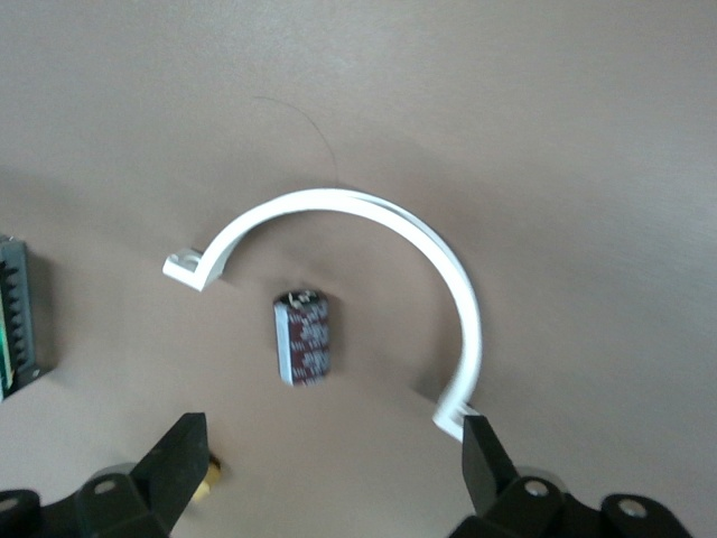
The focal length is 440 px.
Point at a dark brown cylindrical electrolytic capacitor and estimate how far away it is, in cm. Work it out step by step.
Location: (299, 311)
Endpoints: (300, 290), (302, 384)
Span in pixels = sqrt((302 - 300)^2 + (384 - 290)^2) = 94 px
Real span ≈ 5.4 cm
Depth = focal length * real span / span in pixels = 440 * 5.4 / 94 = 25.3 cm
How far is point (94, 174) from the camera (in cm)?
25.3
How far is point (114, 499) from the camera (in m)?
0.100
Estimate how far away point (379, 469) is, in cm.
28.4
